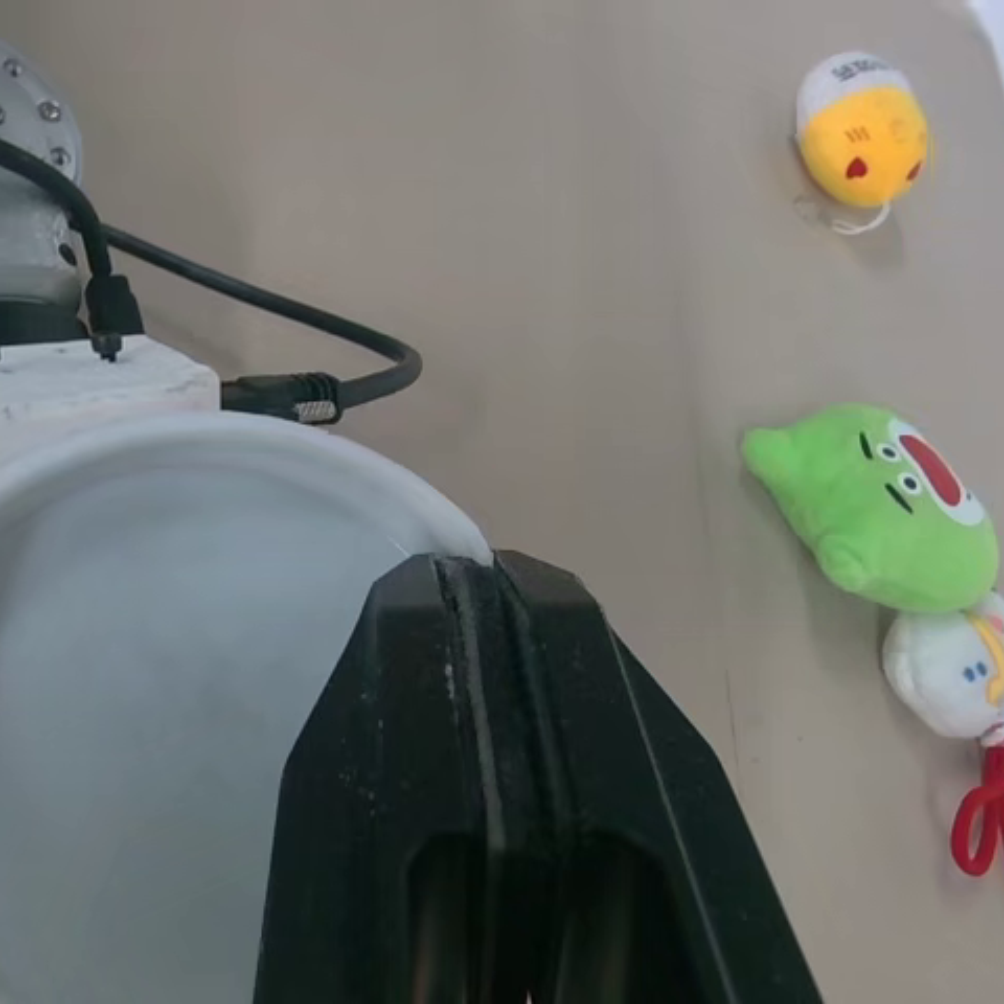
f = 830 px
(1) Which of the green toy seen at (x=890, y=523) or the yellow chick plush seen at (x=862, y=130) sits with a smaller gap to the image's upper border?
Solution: The yellow chick plush.
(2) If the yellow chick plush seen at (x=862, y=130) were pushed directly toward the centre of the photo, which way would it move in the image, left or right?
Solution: Left.
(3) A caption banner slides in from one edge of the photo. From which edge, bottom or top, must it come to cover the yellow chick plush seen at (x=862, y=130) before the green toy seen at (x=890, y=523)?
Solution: Top.
